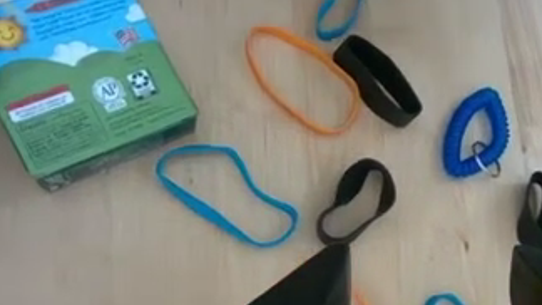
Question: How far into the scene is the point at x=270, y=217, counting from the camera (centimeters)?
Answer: Depth: 28.0 cm.

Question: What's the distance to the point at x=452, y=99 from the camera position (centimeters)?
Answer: Looks like 31.7 cm.

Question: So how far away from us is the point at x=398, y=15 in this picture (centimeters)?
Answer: I'd estimate 32.4 cm.

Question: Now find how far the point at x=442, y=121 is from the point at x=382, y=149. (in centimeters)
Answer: Roughly 4.4 cm.

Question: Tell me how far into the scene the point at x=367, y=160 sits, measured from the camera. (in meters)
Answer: Maybe 0.288 m.

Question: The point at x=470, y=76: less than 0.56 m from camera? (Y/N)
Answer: Y

